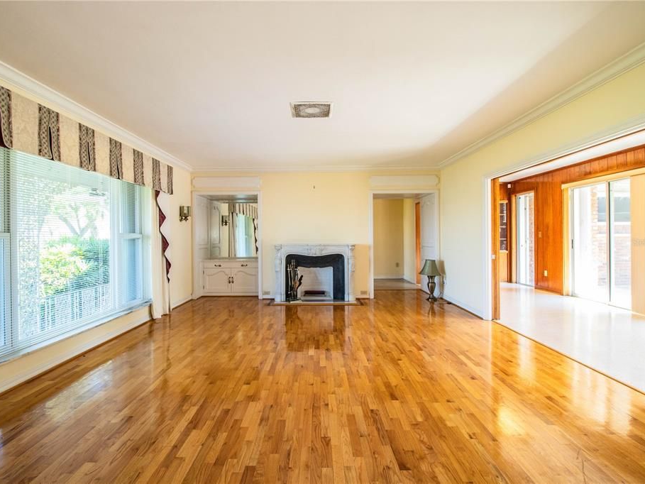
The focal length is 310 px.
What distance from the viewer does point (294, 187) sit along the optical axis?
20.0 feet

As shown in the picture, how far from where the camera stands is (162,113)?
3.29 meters

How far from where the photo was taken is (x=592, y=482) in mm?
1572

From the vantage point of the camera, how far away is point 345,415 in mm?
2106

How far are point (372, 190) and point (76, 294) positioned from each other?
485 cm

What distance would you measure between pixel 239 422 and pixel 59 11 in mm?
2714

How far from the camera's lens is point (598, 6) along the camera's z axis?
1.89m

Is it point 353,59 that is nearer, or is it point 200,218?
point 353,59

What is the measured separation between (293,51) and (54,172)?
8.48 ft

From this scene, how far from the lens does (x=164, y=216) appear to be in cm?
477

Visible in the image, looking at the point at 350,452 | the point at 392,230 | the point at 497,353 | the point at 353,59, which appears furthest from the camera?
the point at 392,230

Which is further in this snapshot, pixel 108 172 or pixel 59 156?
pixel 108 172

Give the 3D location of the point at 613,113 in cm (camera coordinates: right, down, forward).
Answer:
(233, -103, 262)

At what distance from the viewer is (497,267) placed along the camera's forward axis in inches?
182

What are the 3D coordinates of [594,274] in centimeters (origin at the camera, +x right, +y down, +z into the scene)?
(504, 60, 606)

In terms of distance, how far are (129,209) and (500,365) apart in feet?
15.6

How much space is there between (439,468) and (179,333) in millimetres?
3306

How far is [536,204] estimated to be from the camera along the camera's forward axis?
7399mm

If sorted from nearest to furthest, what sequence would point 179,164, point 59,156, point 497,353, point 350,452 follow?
point 350,452 < point 59,156 < point 497,353 < point 179,164

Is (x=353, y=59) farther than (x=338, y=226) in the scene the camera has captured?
No

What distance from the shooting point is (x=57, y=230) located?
2979 millimetres

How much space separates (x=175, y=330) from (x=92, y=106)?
275cm

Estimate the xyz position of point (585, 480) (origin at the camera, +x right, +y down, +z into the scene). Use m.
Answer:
(1.28, 1.17, 1.59)
